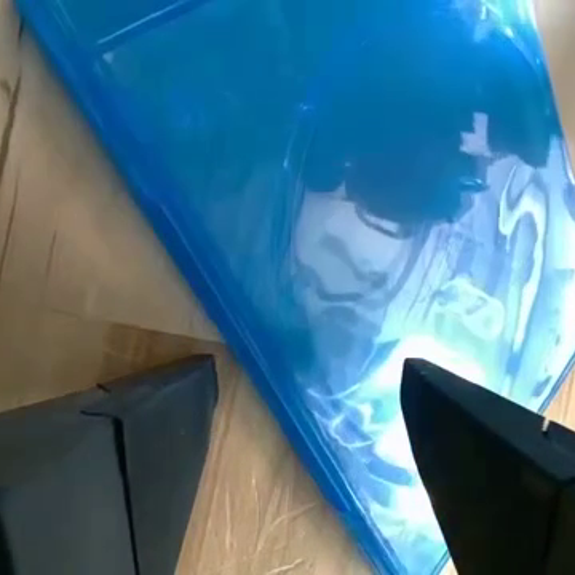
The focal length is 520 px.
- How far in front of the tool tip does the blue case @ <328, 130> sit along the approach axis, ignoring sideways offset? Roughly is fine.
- 3 cm more.
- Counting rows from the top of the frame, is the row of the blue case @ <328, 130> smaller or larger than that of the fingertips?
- The row number is smaller for the blue case @ <328, 130>.
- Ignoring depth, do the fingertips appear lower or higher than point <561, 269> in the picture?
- In the picture, the fingertips appear lower than point <561, 269>.
